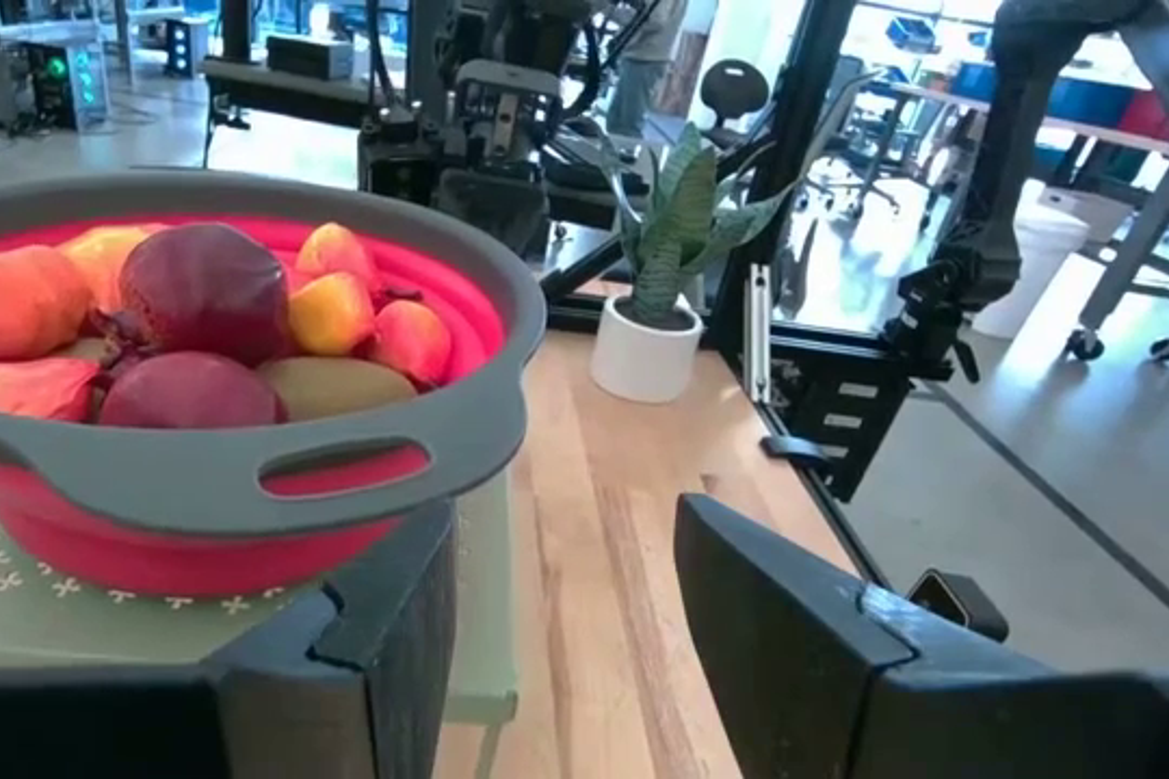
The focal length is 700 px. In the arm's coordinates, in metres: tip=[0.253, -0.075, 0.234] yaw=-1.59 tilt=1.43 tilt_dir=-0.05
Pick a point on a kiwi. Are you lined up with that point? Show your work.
Kiwi: pixel (323, 386)
Where the gripper would land if it went straight down: below the picture
Gap right in the picture ≈ -0.059 m
Gap up in the picture ≈ 0.107 m
Picture right, in the arm's axes = (cos(yaw), sin(yaw)) = (cos(-1.59), sin(-1.59)) = (-0.019, -1.000)
Picture up, in the arm's axes = (-sin(yaw), cos(yaw)) = (1.000, -0.019)
Move = gap right · picture right + gap up · picture up = -0.059 · (-0.019, -1.000) + 0.107 · (1.000, -0.019) = (0.108, 0.057) m
New position = tip + move = (0.253, -0.075) + (0.108, 0.057) = (0.361, -0.018) m
Distance to move = √(0.108² + 0.057²) = 0.122 m
Lined up (within 0.02 m)? 0.122 ≥ 0.02, so no
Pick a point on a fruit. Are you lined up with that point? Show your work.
Fruit: pixel (332, 306)
Where the gripper would land if it went straight down: below the picture
Gap right in the picture ≈ -0.063 m
Gap up in the picture ≈ 0.133 m
Picture right, in the arm's axes = (cos(yaw), sin(yaw)) = (cos(-1.59), sin(-1.59)) = (-0.019, -1.000)
Picture up, in the arm's axes = (-sin(yaw), cos(yaw)) = (1.000, -0.019)
Move = gap right · picture right + gap up · picture up = -0.063 · (-0.019, -1.000) + 0.133 · (1.000, -0.019) = (0.134, 0.060) m
New position = tip + move = (0.253, -0.075) + (0.134, 0.060) = (0.387, -0.015) m
Distance to move = √(0.134² + 0.060²) = 0.147 m
Lined up (within 0.02 m)? 0.147 ≥ 0.02, so no
